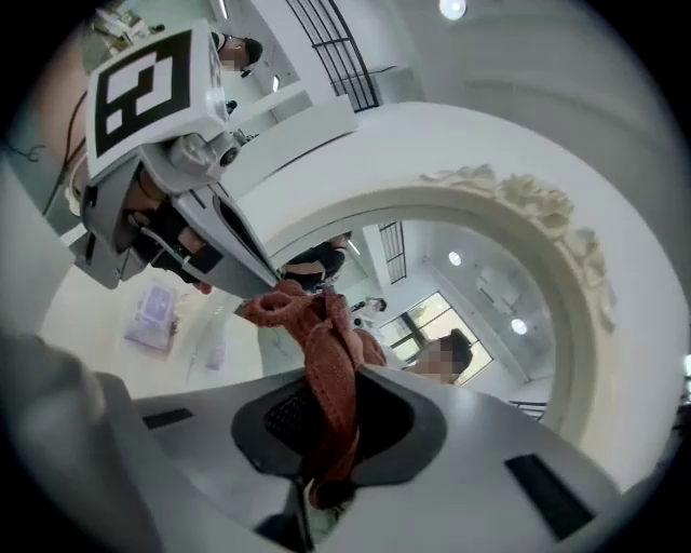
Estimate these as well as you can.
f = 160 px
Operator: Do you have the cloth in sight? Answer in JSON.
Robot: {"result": true}
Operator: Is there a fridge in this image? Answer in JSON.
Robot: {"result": false}
